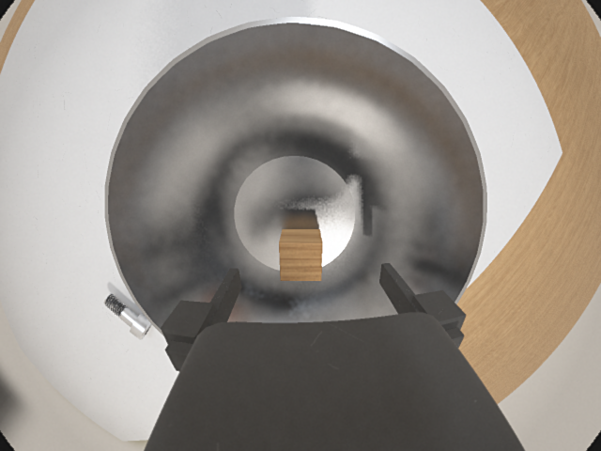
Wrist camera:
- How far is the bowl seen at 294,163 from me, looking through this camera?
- Its depth is about 13.4 centimeters.
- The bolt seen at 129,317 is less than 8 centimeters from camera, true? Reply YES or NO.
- NO.
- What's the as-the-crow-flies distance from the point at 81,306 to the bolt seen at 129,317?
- ~13.2 centimeters
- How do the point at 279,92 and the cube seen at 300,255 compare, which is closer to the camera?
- The point at 279,92 is in front.
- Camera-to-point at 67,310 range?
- It's 19.5 centimeters away.
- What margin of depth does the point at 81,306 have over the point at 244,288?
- 3.4 centimeters behind.
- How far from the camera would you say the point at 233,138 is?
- About 12.2 centimeters from the camera.
